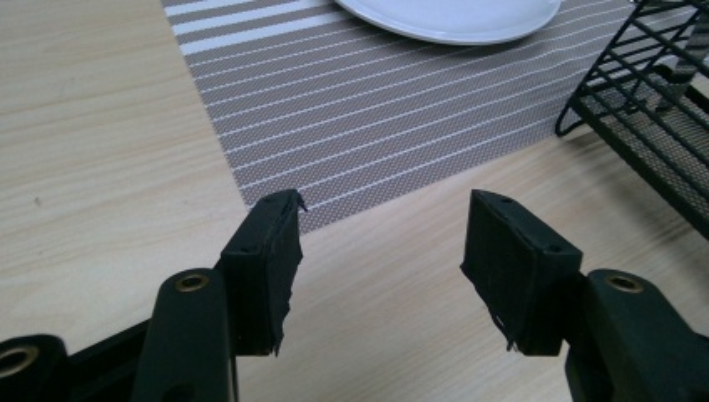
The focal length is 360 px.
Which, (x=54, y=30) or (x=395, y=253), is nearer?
(x=395, y=253)

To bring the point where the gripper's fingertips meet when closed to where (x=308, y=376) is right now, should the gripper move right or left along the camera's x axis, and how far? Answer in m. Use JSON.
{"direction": "left", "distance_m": 0.028}

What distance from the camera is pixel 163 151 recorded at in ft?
0.647

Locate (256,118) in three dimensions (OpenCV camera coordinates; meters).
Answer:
(-0.058, -0.049, 0.214)

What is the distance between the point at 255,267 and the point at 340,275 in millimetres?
100

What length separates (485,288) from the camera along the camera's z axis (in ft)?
0.301

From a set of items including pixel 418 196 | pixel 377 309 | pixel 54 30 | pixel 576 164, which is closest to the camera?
pixel 377 309

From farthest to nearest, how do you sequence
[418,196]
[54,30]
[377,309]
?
[54,30] → [418,196] → [377,309]

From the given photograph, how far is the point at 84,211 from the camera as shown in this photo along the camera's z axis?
175mm

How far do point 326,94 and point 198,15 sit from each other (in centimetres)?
12.0

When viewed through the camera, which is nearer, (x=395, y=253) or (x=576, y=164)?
(x=395, y=253)

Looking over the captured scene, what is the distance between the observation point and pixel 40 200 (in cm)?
17.7

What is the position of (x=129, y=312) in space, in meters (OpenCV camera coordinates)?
(-0.096, 0.047, 0.154)

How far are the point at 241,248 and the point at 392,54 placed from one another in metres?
0.217

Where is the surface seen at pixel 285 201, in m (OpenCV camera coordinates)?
(-0.018, 0.000, 0.096)

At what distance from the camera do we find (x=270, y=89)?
0.743 feet

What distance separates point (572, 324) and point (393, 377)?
9.5cm

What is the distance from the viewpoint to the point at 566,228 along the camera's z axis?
0.193m

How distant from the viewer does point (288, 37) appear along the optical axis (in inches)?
9.99

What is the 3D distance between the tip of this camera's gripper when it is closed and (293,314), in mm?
72

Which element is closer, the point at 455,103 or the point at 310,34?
the point at 455,103

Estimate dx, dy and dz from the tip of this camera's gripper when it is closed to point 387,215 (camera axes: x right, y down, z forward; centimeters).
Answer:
(0.7, 0.0, 7.5)

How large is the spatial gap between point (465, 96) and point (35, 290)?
0.822ft

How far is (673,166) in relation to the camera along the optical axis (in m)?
0.191

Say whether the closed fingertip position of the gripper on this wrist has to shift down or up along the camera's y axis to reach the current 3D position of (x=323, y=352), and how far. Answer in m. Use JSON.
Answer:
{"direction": "down", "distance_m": 0.056}

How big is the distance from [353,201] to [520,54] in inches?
7.13

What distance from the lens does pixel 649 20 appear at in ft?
1.003
